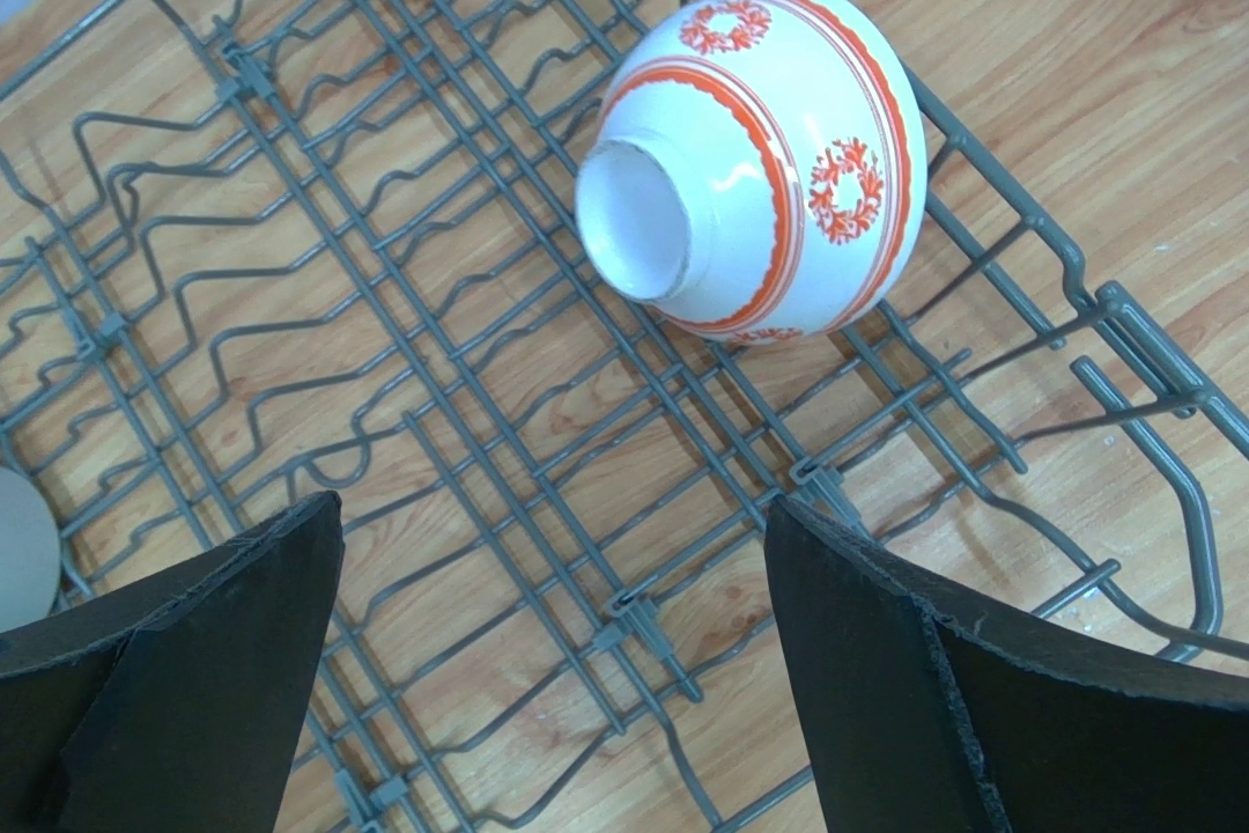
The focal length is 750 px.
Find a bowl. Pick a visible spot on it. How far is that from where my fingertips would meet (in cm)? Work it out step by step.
Where the fingertips would meet: at (552, 519), depth ≈ 14.9 cm
Bowl: at (753, 166), depth ≈ 19.4 cm
Ahead = object depth - fingertip depth = 19.4 - 14.9 = 4.5 cm
Right of the fingertips ≈ 5.2 cm
Down from the fingertips ≈ -8.6 cm
Straight-line distance = √(ahead² + right² + down²) = √(4.5² + 5.2² + (-8.6)²) = 11.0 cm
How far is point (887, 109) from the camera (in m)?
0.193
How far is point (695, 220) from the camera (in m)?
0.198
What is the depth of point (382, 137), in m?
0.330
